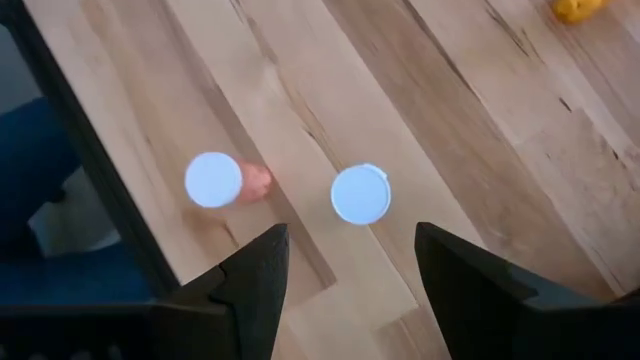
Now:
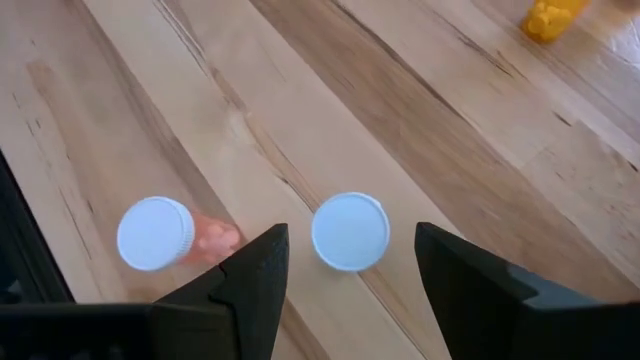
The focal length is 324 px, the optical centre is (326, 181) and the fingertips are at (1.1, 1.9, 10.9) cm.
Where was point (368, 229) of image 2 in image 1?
[374, 196]
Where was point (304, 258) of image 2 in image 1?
[323, 206]
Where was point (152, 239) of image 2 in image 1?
[213, 186]
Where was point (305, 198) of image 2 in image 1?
[326, 151]
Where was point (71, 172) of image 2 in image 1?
[130, 108]
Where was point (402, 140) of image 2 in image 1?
[416, 108]
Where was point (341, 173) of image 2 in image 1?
[359, 133]
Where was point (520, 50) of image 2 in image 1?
[544, 30]
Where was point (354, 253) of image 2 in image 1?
[361, 212]
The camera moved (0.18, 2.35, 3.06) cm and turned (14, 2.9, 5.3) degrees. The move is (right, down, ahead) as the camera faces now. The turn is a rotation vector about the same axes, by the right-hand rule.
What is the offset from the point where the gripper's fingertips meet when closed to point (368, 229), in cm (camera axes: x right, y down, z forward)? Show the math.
Match in image 1: (374, 196)
Lens distortion: small
Without the rotation = (374, 196) rotated by (-14, -2.9, -5.3) degrees = (364, 273)
Shift in y = 273 - 229 = 44 px
Pixels from centre = 273 - 181 = 92 px
Depth = (focal length × move down - pixels from centre × move ahead) / shift = (324 × 2.35 - 92 × 3.06) / 44 = (761.4 - 281.52) / 44 = 479.88 / 44 = 10.9 cm
Right of the camera = (x - centre x) × depth / focal length = (368 - 326) × 10.9 / 324 = 1.4 cm
Down from the camera = (y - centre y) × depth / focal length = (229 - 181) × 10.9 / 324 = 1.6 cm
From the fingertips = (right, down, depth) - fingertips = (1.4, 1.6, 10.9) - (1.1, 1.9, 10.9) = (0.3, -0.3, 0.0) cm
Between the fingers? yes
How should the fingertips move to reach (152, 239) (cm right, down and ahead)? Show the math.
Match in image 1: (213, 186)
Lens distortion: small
Without the rotation = (213, 186) rotated by (-14, -2.9, -5.3) degrees = (194, 280)
Shift in x = 194 - 152 = 42 px
Pixels from centre = 194 - 326 = -132 px
Depth = (focal length × move right - pixels from centre × move ahead) / shift = (324 × 0.18 - (-132) × 3.06) / 42 = (58.32 - (-403.92)) / 42 = 462.24 / 42 = 11.0 cm
Right of the camera = (x - centre x) × depth / focal length = (152 - 326) × 11.0 / 324 = -5.9 cm
Down from the camera = (y - centre y) × depth / focal length = (239 - 181) × 11.0 / 324 = 2.0 cm
From the fingertips = (right, down, depth) - fingertips = (-5.9, 2.0, 11.0) - (1.1, 1.9, 10.9) = (-7.0, 0.1, 0.1) cm
Between the fingers? no
